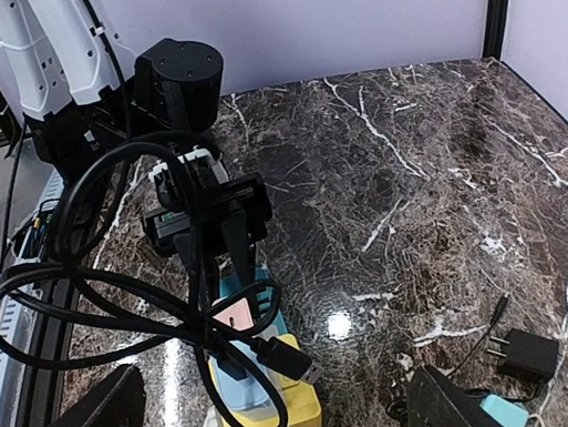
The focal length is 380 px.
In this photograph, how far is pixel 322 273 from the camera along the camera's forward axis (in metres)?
0.372

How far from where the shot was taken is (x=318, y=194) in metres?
0.443

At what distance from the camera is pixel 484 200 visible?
0.400 metres

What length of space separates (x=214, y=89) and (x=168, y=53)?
4.8 centimetres

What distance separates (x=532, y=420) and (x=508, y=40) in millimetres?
667

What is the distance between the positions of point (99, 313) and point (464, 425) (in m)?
0.392

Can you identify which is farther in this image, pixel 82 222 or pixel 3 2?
pixel 82 222

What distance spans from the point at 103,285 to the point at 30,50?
10.97 inches

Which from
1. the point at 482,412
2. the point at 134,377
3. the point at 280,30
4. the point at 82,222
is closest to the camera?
the point at 482,412

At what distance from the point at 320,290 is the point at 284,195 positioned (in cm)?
13.6

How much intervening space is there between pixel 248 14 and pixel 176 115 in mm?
393

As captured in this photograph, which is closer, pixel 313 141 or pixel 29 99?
pixel 29 99

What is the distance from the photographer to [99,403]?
71mm

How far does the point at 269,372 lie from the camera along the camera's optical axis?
0.216m

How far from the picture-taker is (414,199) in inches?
16.47

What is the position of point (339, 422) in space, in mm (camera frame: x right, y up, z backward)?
(45, -168, -274)

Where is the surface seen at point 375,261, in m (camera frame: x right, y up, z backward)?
(0.092, -0.048, -0.372)

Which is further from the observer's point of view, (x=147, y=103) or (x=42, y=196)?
(x=42, y=196)

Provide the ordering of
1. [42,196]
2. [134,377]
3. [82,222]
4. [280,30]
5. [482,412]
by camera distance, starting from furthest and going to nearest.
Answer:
[280,30] > [42,196] > [82,222] > [134,377] > [482,412]

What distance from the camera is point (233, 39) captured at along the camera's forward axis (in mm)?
605

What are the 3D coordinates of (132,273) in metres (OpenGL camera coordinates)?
(-0.170, -0.069, -0.402)

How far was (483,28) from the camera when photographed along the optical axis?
62.9cm

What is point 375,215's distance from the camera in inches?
16.14
